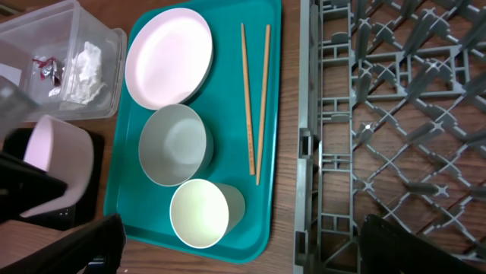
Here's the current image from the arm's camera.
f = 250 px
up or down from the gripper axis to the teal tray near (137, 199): down
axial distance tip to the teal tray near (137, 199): 10.6 inches
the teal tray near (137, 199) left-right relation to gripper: left
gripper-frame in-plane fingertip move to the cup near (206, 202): left by 1.6 inches / down by 4.7 inches
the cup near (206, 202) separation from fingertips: 7.9 inches
